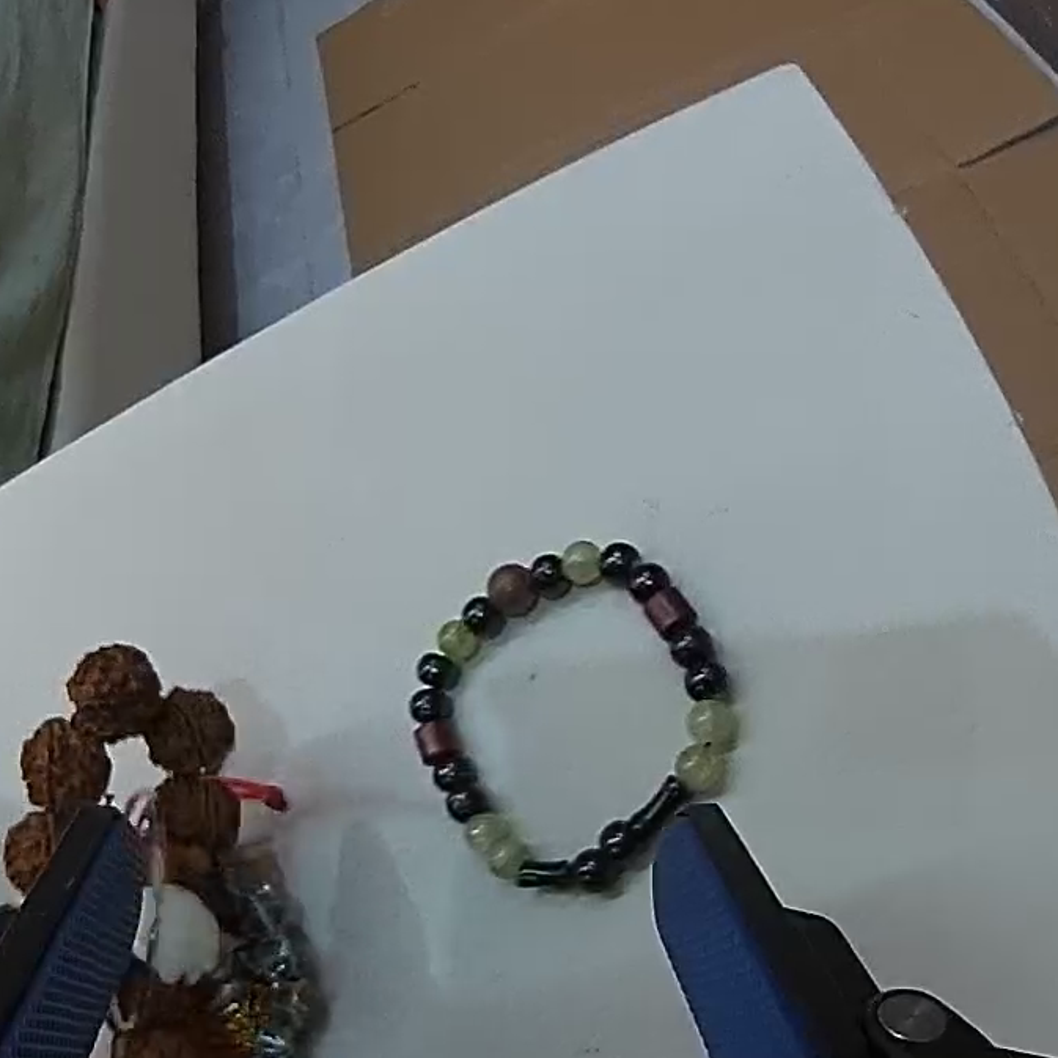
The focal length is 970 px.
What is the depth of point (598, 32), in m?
0.903
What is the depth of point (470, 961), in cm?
17.4
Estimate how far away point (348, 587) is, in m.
0.223
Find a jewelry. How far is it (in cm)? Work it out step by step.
Pixel: (516, 590)
Edge pixels: (455, 819), (691, 604)
Apparent size = sqrt((691 - 455)**2 + (819 - 604)**2) = 319 px
Real size ~ 6.1 cm
Distance from the camera = focal length * real size / apparent size = 970 * 6.1 / 319 = 18.5 cm
